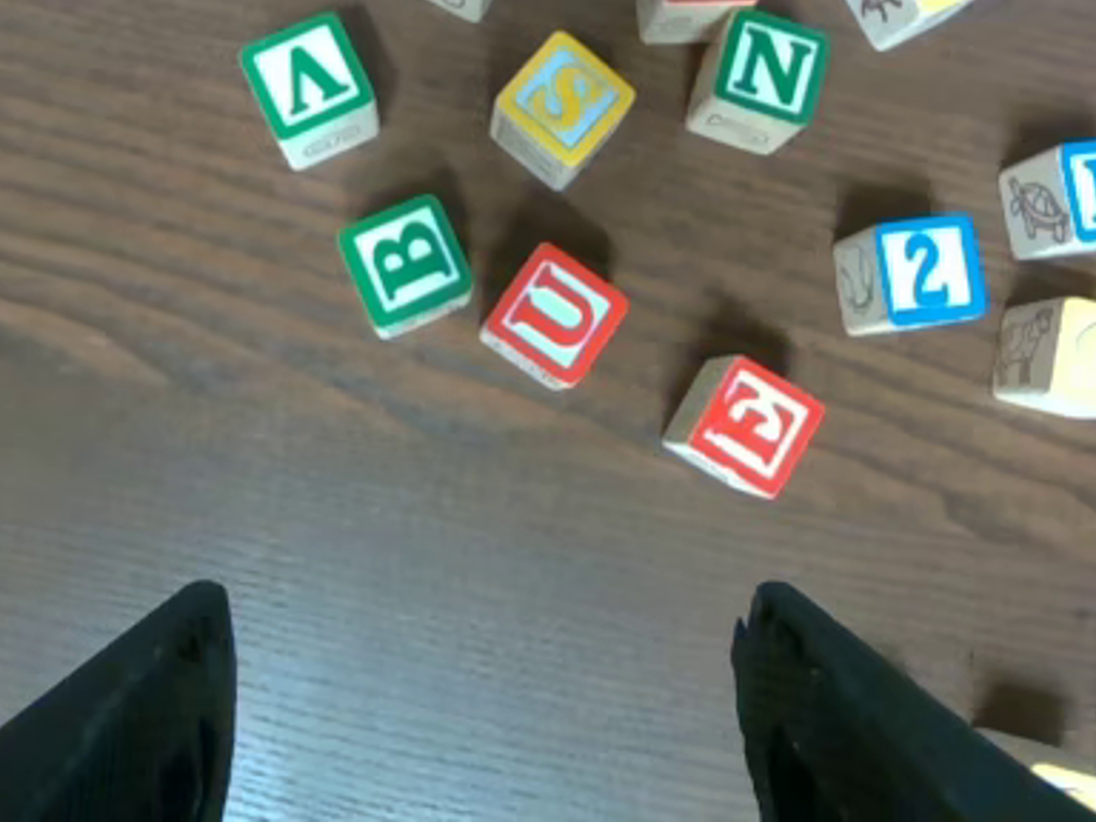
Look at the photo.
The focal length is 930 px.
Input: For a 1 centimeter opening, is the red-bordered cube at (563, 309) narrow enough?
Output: No.
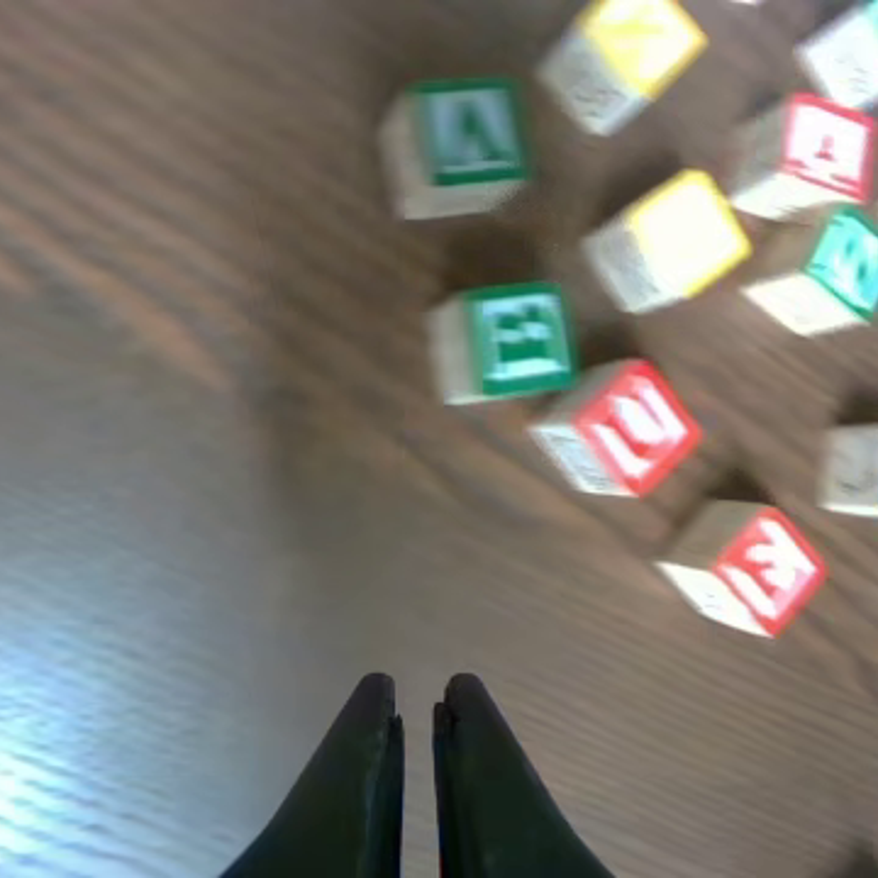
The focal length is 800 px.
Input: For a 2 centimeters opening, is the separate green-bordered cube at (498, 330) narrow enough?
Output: No.
